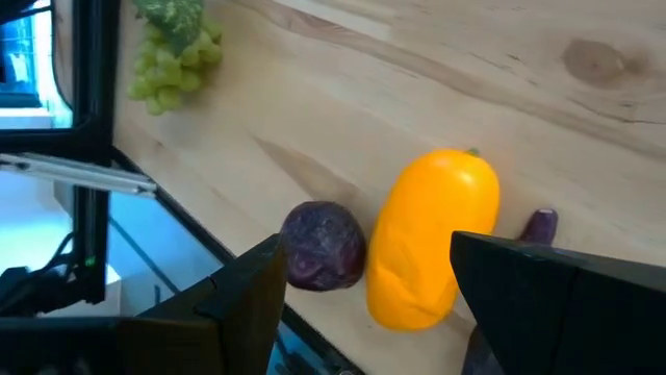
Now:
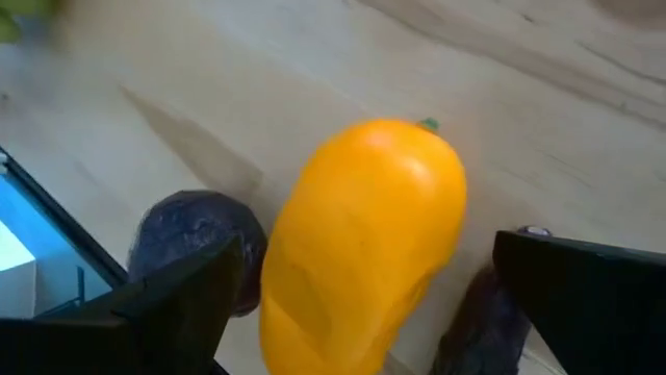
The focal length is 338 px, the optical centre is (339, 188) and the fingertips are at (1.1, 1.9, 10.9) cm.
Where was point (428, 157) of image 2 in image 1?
[473, 173]
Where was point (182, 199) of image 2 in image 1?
[310, 206]
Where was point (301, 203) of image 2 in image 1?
[394, 207]
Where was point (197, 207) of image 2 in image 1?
[321, 211]
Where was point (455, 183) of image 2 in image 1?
[492, 187]
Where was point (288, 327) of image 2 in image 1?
[392, 280]
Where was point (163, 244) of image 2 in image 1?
[304, 234]
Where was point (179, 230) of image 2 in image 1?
[313, 225]
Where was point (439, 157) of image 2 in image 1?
[481, 172]
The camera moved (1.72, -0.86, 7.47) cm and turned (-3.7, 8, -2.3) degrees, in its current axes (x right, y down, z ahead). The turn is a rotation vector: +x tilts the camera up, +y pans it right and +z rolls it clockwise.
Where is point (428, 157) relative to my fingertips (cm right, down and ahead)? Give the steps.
In image 1: (473, 173)
Lens distortion: small
Without the rotation = (473, 173) rotated by (3.7, -8, 2.3) degrees = (422, 156)
Disparity in x = 422 - 428 = -6 px, too small to triangulate
Depth ~ 9.2 cm
Right of the camera = (x - centre x) * depth / focal length = (428 - 339) * 9.2 / 338 = 2.4 cm
Down from the camera = (y - centre y) * depth / focal length = (157 - 188) * 9.2 / 338 = -0.8 cm
From the fingertips = (right, down, depth) - fingertips = (2.4, -0.8, 9.2) - (1.1, 1.9, 10.9) = (1.3, -2.7, -1.7) cm
Between the fingers? no
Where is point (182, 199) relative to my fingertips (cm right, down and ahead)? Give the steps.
In image 1: (310, 206)
Lens distortion: small
Without the rotation = (310, 206) rotated by (3.7, -8, 2.3) degrees = (261, 182)
Disparity in x = 261 - 182 = 79 px
Pixels from centre = 261 - 339 = -78 px
Depth = (focal length * move right - pixels from centre * move ahead) / disparity = (338 * 1.72 - (-78) * 7.47) / 79 = (581.36 - (-582.66)) / 79 = 1164.02 / 79 = 14.7 cm
Right of the camera = (x - centre x) * depth / focal length = (182 - 339) * 14.7 / 338 = -6.8 cm
Down from the camera = (y - centre y) * depth / focal length = (199 - 188) * 14.7 / 338 = 0.5 cm
From the fingertips = (right, down, depth) - fingertips = (-6.8, 0.5, 14.7) - (1.1, 1.9, 10.9) = (-7.9, -1.4, 3.8) cm
Between the fingers? no
